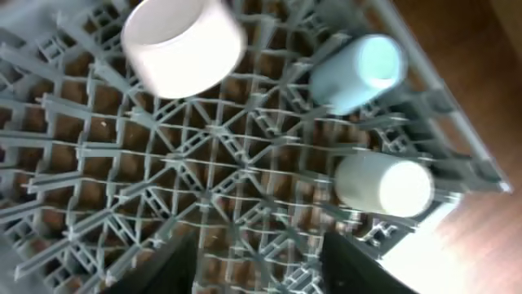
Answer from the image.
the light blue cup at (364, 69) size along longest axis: 11.0 centimetres.
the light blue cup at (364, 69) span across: 6.2 centimetres.
